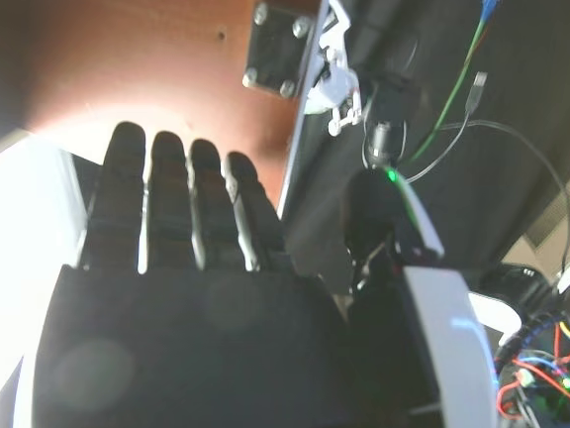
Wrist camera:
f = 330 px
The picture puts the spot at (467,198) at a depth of 1010mm.
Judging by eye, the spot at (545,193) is 1029mm from the camera.
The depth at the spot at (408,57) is 789mm.
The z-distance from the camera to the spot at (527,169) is 983mm.
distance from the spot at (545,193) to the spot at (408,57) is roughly 659mm
